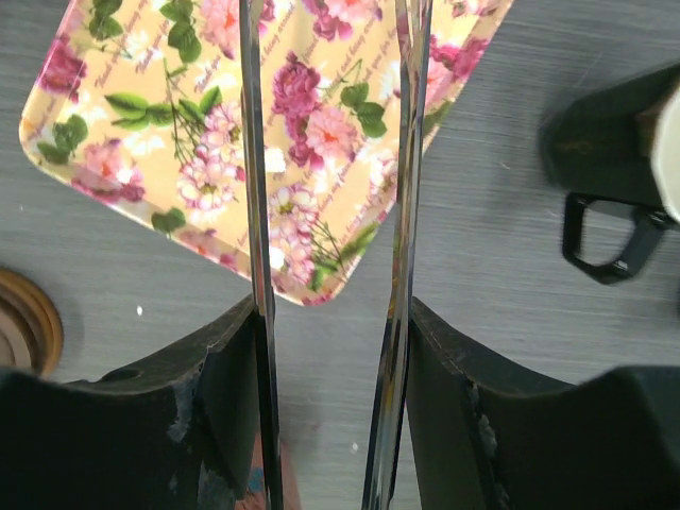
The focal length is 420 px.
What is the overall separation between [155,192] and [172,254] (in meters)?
0.041

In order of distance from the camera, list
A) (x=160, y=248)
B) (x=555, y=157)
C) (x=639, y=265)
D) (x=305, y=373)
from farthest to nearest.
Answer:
(x=305, y=373) > (x=160, y=248) > (x=555, y=157) > (x=639, y=265)

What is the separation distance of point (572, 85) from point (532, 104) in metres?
0.029

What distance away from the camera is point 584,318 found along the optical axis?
0.308 metres

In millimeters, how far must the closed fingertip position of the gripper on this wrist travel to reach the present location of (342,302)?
141

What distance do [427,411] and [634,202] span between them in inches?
6.65

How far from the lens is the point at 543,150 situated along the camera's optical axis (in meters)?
0.279

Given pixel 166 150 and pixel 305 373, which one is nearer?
pixel 166 150

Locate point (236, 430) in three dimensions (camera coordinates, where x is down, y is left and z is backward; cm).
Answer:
(4.4, 2.6, -10.3)

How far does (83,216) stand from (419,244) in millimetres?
220

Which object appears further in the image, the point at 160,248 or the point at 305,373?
the point at 305,373

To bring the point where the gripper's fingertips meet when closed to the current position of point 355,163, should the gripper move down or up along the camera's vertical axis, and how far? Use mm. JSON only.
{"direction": "up", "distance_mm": 77}

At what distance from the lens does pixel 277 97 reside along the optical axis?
0.254 meters

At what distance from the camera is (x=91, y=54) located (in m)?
0.243

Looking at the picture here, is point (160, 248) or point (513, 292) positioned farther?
point (513, 292)

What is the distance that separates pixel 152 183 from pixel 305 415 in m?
0.193

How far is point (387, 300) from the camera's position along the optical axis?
0.961ft

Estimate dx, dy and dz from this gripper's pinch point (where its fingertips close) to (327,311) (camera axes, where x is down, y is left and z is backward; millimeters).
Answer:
(22, 7, -141)

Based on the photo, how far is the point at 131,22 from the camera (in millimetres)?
241

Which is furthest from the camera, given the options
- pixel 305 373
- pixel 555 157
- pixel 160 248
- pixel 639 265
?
pixel 305 373

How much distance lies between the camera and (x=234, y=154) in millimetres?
260

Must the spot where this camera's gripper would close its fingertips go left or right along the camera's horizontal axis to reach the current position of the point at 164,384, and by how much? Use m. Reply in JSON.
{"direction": "left", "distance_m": 0.027}

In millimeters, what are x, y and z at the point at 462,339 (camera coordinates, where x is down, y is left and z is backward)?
(21, -29, -101)

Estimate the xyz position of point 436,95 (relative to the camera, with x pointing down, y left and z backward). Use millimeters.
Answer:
(-101, -60, -262)

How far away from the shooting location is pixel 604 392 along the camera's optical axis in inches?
1.54

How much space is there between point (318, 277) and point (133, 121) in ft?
0.494

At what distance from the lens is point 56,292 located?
27.2 centimetres
